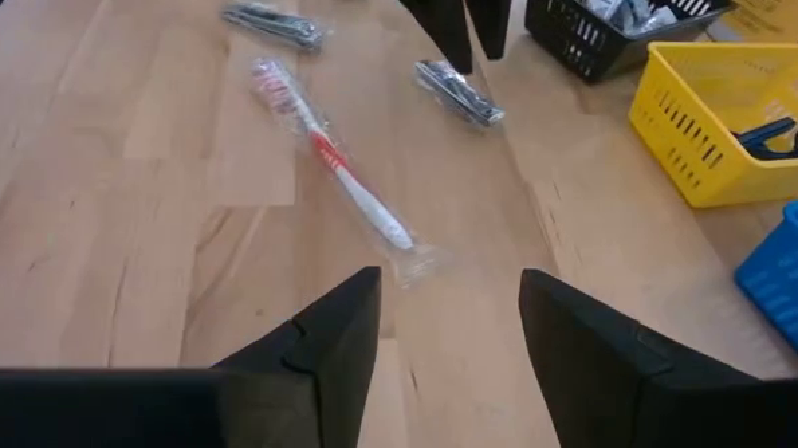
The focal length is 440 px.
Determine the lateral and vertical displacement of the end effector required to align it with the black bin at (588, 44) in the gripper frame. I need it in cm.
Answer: right: 11.7, up: 5.8
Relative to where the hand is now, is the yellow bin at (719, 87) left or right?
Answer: right
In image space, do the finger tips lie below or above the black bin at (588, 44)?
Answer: below
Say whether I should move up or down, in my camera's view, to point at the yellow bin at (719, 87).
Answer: up
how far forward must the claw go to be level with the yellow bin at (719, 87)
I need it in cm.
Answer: 24.9
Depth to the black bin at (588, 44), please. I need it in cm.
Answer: 32.8
